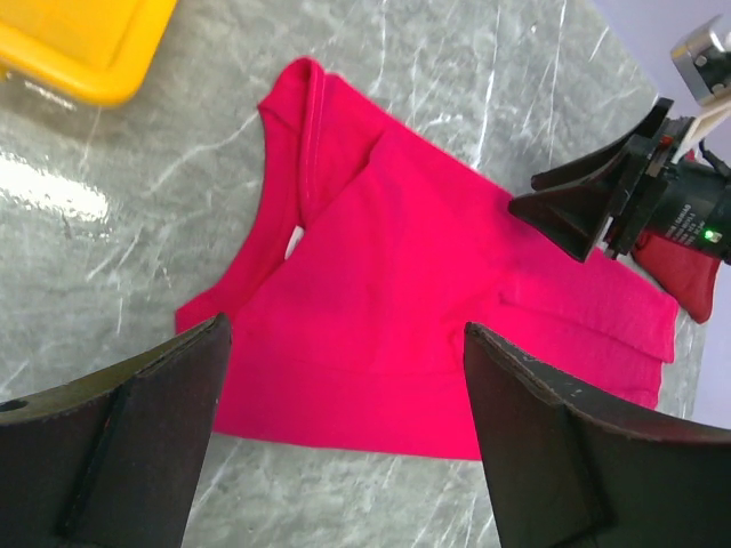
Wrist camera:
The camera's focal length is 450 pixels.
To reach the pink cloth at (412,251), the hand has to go right.
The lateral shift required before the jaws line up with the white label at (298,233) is 4.1 cm to the left.
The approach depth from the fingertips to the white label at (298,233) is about 13.6 cm.
